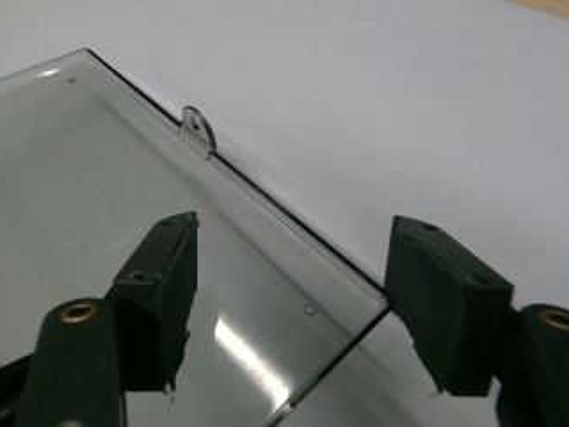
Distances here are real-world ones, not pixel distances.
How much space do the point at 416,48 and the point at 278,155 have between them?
9.7 centimetres

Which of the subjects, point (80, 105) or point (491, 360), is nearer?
point (491, 360)

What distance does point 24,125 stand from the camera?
190 millimetres

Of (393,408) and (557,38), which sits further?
(557,38)

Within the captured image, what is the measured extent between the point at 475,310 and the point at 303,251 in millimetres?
77

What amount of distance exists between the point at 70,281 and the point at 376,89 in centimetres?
15.7

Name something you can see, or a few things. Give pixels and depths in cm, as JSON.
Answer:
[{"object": "lid", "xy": [9, 205], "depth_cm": 16.2}]

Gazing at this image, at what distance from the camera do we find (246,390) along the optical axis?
11.7cm

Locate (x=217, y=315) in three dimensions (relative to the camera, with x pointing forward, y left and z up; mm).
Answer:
(130, 23, -35)

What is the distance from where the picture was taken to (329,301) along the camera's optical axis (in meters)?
0.131

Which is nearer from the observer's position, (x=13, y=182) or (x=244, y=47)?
(x=13, y=182)

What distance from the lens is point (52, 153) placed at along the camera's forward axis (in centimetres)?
17.8

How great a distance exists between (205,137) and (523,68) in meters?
0.151

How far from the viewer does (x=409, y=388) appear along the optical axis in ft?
0.379

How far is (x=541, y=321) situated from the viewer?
0.066 meters

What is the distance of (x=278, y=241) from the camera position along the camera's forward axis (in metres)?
0.144

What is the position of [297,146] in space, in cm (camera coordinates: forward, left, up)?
(16.9, -0.5, 2.9)

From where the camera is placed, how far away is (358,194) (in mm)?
154
